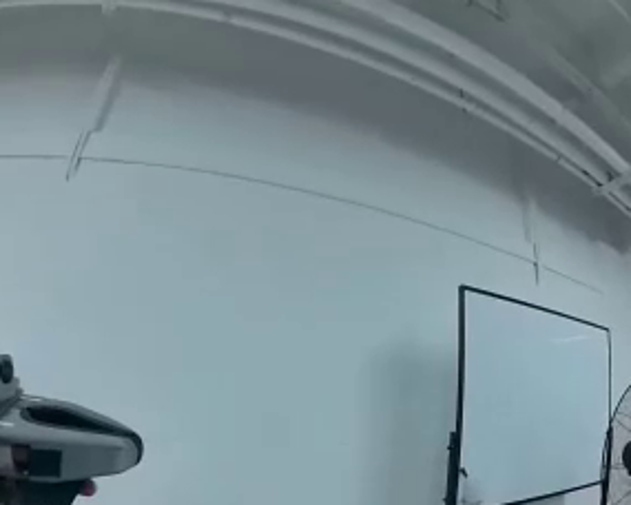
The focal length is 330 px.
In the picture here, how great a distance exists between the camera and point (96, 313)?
113.4 centimetres

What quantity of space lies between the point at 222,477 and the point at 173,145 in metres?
1.386

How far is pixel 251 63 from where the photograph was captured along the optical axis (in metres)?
1.825

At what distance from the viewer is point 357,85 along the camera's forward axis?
198.4 cm

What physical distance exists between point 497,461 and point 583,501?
133.0 cm

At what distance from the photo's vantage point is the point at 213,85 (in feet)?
5.569

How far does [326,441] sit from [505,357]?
0.821 m

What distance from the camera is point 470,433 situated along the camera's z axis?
40.00 inches

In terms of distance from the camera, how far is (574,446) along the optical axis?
3.763 feet

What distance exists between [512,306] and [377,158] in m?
0.999

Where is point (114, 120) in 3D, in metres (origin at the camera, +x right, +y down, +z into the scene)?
(-0.896, -0.640, 1.476)

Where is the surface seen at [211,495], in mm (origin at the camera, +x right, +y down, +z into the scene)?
(-405, 836, 969)

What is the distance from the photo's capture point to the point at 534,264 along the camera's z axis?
1907mm

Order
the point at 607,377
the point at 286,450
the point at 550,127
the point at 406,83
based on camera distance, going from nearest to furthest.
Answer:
the point at 286,450
the point at 607,377
the point at 550,127
the point at 406,83

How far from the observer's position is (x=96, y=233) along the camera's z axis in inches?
49.21

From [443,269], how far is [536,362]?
25.34 inches

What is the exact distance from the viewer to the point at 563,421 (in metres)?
1.175

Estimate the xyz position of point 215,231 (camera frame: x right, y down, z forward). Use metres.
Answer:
(-0.399, -0.094, 1.384)

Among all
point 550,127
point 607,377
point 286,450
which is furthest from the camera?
point 550,127

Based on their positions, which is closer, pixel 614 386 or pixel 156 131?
pixel 156 131

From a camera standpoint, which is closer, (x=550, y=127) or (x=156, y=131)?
(x=156, y=131)

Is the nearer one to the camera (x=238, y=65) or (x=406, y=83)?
(x=238, y=65)

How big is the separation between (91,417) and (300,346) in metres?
1.107
